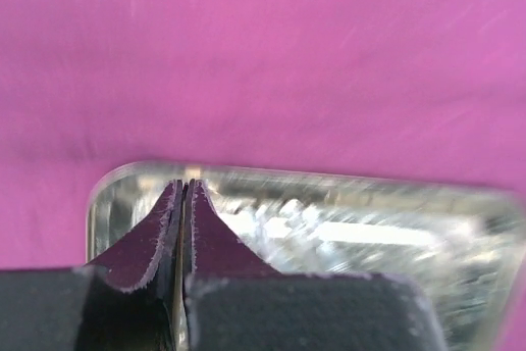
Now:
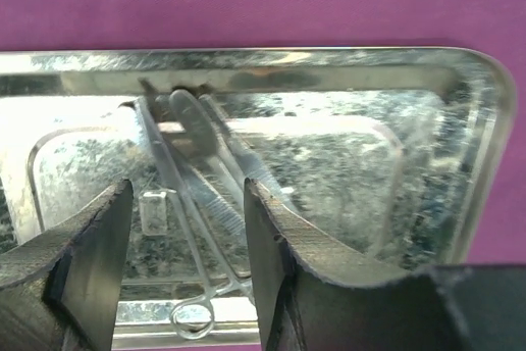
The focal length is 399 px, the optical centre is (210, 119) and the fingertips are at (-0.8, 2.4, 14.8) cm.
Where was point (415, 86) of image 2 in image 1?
[461, 216]
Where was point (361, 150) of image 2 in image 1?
[415, 258]
